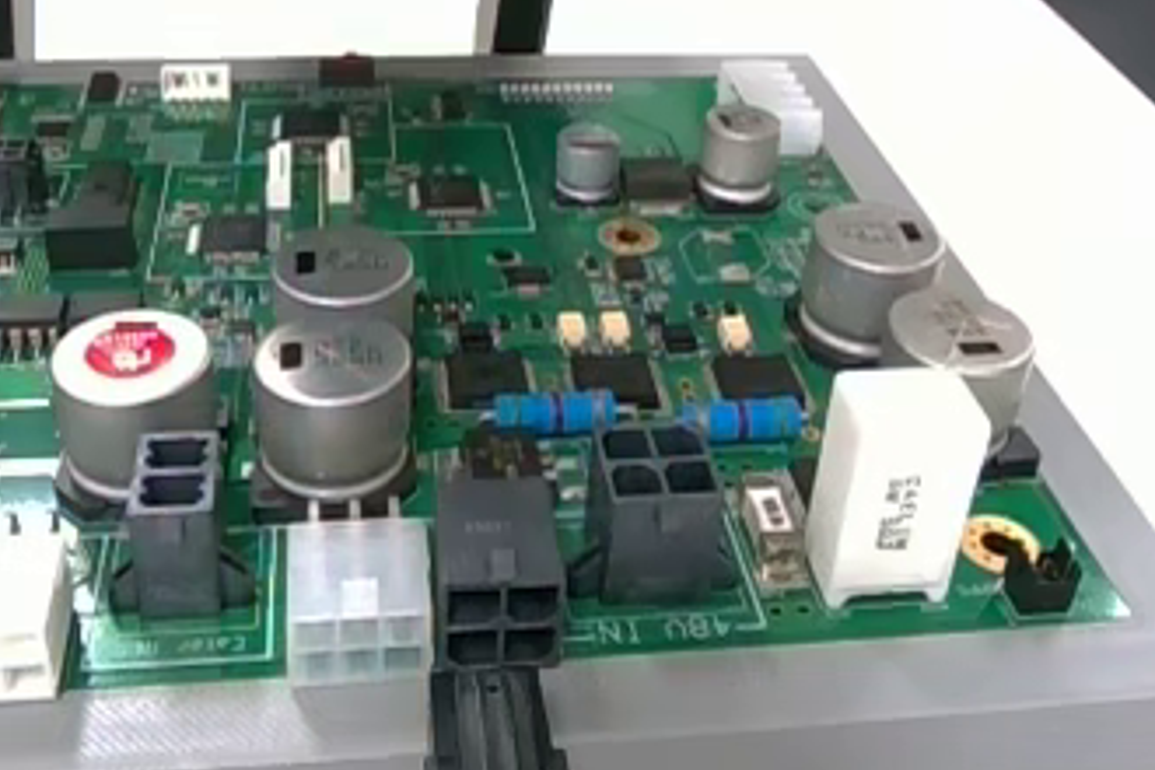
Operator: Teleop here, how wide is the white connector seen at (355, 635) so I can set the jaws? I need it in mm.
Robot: I'd say 14 millimetres.
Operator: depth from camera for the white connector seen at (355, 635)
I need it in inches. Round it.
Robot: 5 inches or so.
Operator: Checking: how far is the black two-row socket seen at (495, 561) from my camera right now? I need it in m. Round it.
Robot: About 0.14 metres from the camera.
